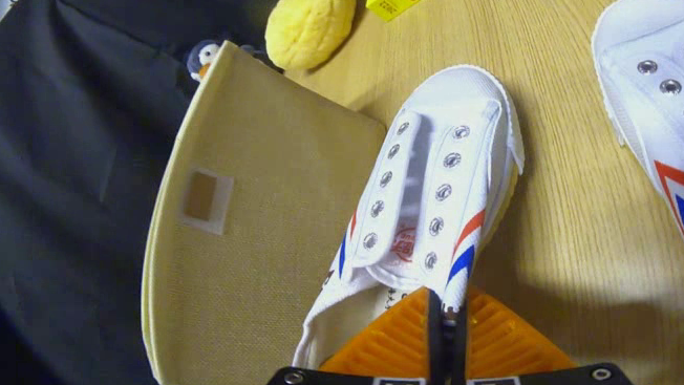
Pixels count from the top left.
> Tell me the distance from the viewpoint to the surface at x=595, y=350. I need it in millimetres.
114
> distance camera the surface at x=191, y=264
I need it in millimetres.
169
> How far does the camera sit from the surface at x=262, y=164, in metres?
0.218
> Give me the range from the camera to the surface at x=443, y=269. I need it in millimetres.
131
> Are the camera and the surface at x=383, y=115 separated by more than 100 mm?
yes
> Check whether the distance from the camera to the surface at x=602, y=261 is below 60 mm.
no
